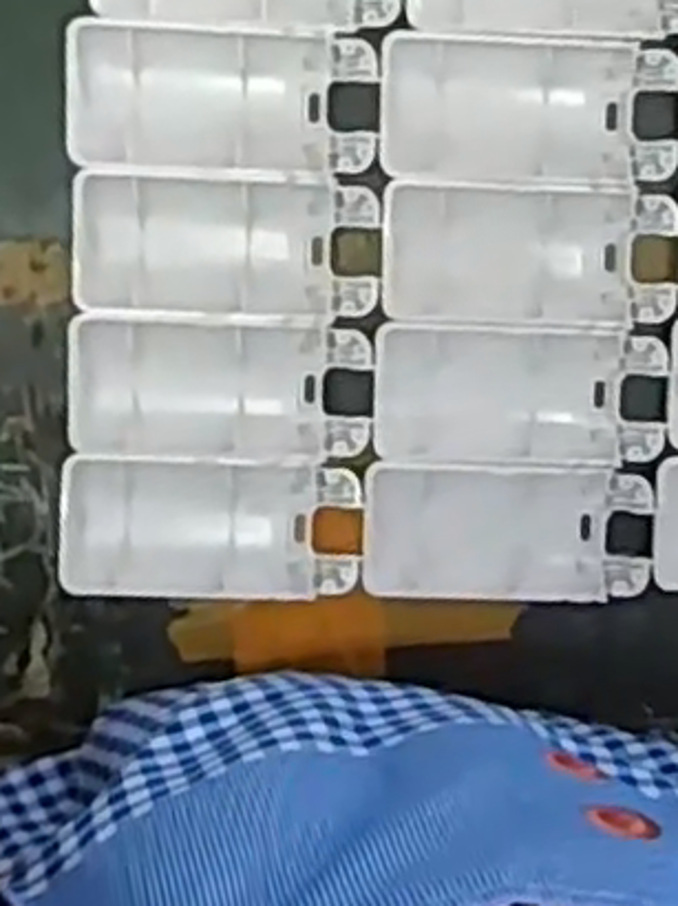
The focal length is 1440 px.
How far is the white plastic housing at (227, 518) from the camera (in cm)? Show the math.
Endpoints: (60, 497), (361, 505)
Actual size ≈ 9.9 cm
Apparent size = √((361 − 60)² + (505 − 497)²) = 301 px
Depth = focal length × actual size ÷ apparent size = 1440 × 9.9 ÷ 301 = 47.4 cm
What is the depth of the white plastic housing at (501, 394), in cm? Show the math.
Endpoints: (375, 368), (666, 375)
Actual size ≈ 9.7 cm
Apparent size = √((666 − 375)² + (375 − 368)²) = 291 px
Depth = focal length × actual size ÷ apparent size = 1440 × 9.7 ÷ 291 = 48.0 cm
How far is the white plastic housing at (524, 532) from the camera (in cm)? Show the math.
Endpoints: (364, 503), (652, 510)
Actual size ≈ 9.6 cm
Apparent size = √((652 − 364)² + (510 − 503)²) = 288 px
Depth = focal length × actual size ÷ apparent size = 1440 × 9.6 ÷ 288 = 48.0 cm
